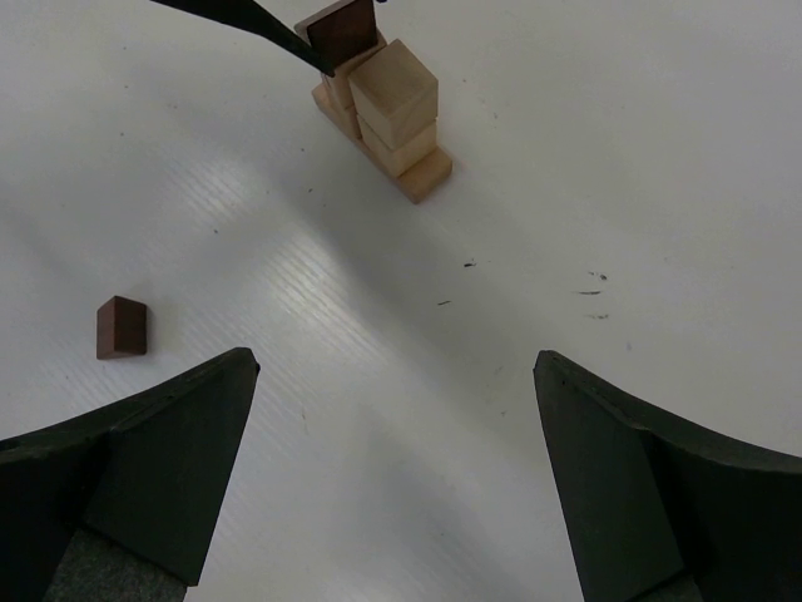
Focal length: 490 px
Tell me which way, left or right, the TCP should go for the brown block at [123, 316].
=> left
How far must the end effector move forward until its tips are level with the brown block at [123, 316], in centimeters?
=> 8.0
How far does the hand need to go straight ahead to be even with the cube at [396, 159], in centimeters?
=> 13.5
